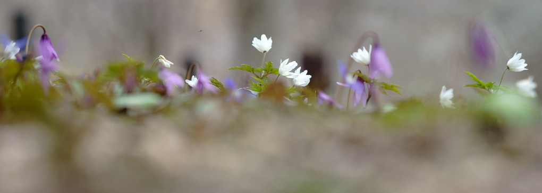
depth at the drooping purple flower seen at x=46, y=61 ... 0.593 m
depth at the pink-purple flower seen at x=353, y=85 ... 0.599 m
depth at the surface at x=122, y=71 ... 0.494 m
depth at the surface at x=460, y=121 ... 0.479 m
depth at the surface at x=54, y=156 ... 0.421 m
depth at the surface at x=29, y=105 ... 0.445 m
